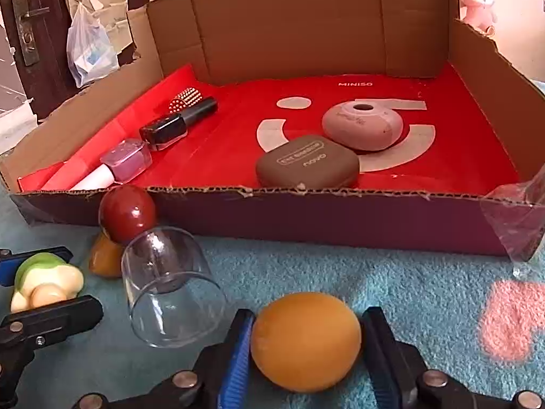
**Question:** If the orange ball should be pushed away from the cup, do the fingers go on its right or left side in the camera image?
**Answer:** Left

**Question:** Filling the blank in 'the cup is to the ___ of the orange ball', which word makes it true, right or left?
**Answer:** Left

